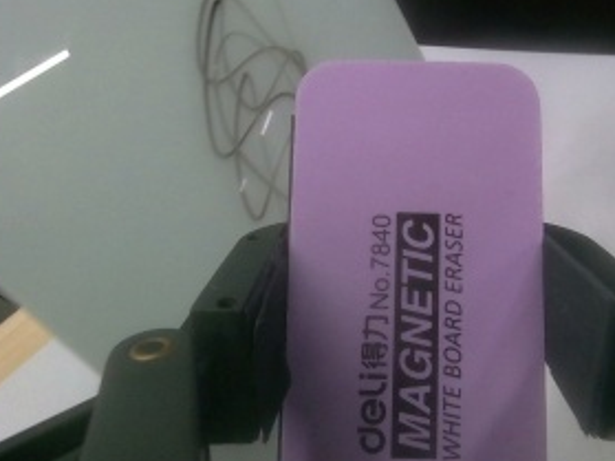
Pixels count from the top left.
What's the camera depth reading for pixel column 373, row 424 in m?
Pixel column 373, row 424 appears at a camera distance of 0.077 m.
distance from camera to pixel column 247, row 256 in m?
Measured from the camera, pixel column 247, row 256 is 0.082 m away.
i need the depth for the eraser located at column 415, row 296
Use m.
The eraser located at column 415, row 296 has a depth from the camera of 0.078 m.
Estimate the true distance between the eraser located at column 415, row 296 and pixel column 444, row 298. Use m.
Straight-line distance, the eraser located at column 415, row 296 to pixel column 444, row 298: 0.005 m.
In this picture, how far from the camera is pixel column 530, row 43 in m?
The range from the camera to pixel column 530, row 43 is 0.542 m.
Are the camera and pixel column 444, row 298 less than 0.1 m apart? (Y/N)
Y
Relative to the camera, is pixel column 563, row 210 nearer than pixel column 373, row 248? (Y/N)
N
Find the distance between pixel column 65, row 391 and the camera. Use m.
The camera's distance to pixel column 65, row 391 comes out to 0.367 m.
